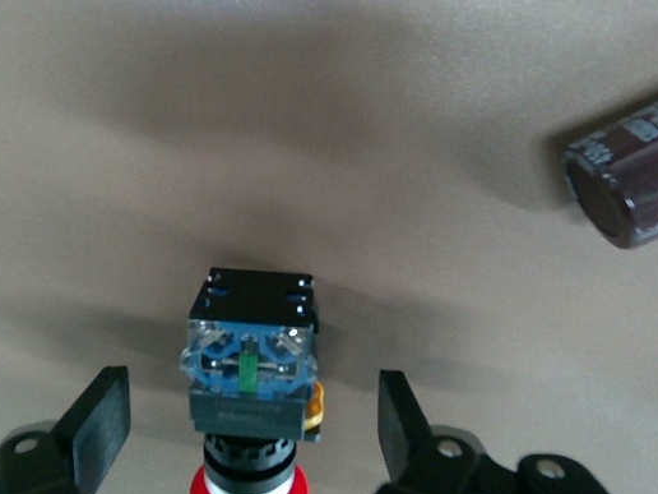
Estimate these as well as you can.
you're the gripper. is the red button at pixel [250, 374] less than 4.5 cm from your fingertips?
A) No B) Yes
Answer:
B
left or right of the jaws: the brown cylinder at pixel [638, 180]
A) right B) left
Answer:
A
